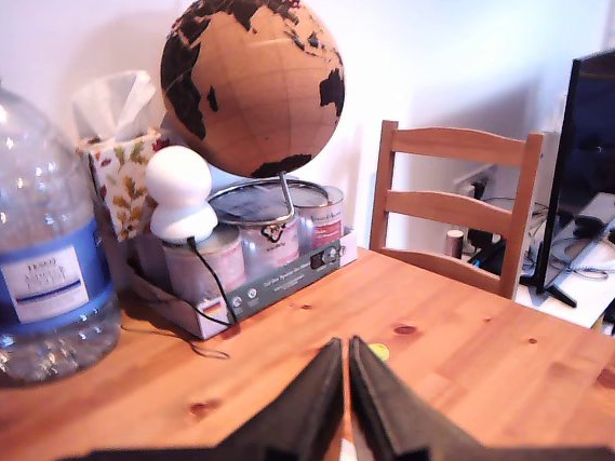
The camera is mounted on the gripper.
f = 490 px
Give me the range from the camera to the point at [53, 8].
The point at [53, 8] is at a depth of 62.0 cm.
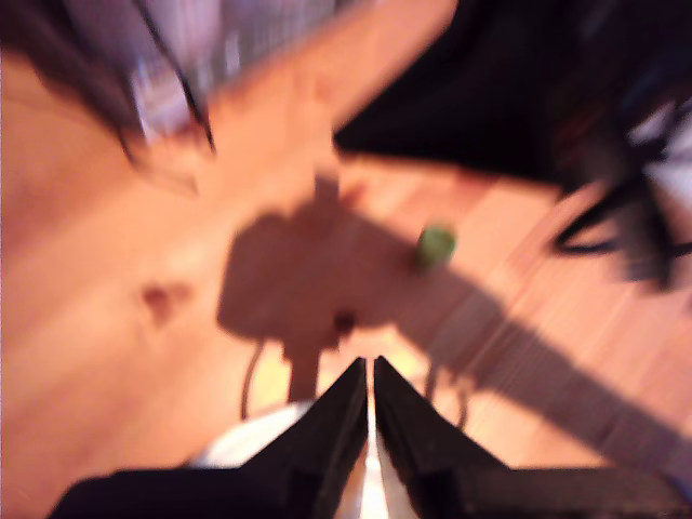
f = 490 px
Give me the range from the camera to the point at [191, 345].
The point at [191, 345] is at a depth of 31.2 cm.
